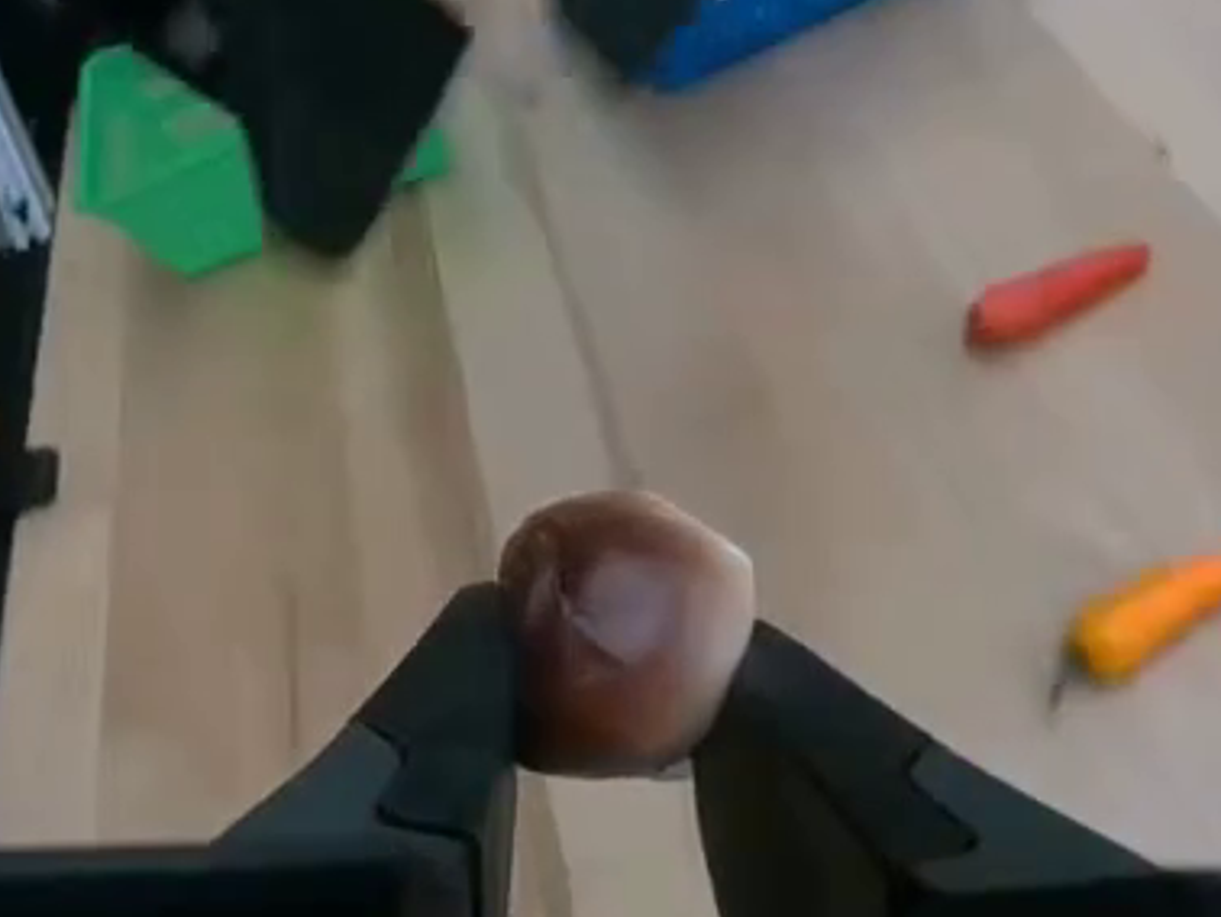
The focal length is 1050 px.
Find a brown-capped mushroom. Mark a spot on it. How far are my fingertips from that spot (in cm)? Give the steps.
Where the fingertips would meet: pixel (624, 638), depth ≈ 10.9 cm
Brown-capped mushroom: pixel (625, 579), depth ≈ 8.7 cm
Forward = object depth - fingertip depth = 8.7 - 10.9 = -2.2 cm
Right of the fingertips ≈ -0.2 cm
Down from the fingertips ≈ -0.9 cm
Total distance = √(forward² + right² + down²) = √((-2.2)² + (-0.2)² + (-0.9)²) = 2.4 cm
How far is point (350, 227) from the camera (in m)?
0.144
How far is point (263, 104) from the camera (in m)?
0.144
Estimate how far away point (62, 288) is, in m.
0.472
